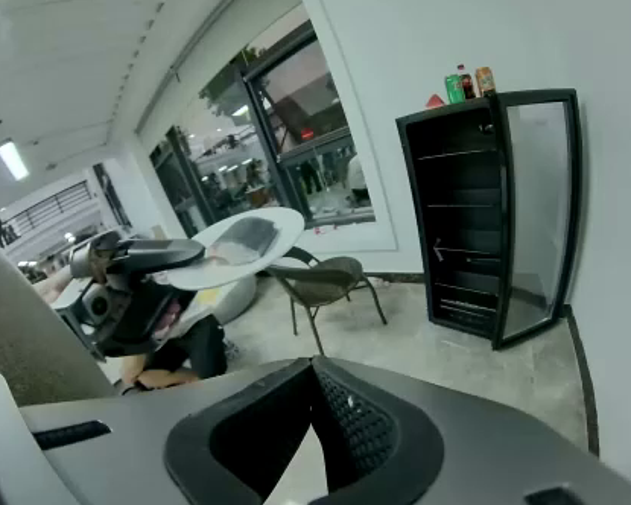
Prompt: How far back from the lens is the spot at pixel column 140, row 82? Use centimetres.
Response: around 198.7 cm

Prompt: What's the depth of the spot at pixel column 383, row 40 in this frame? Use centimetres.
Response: around 84.8 cm

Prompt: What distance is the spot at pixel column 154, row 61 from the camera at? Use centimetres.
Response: around 172.0 cm

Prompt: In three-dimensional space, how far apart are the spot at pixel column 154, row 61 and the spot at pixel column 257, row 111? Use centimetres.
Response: around 151.8 cm

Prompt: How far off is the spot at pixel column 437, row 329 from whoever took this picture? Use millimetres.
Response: around 1094 mm

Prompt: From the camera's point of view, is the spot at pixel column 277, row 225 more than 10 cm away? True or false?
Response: true

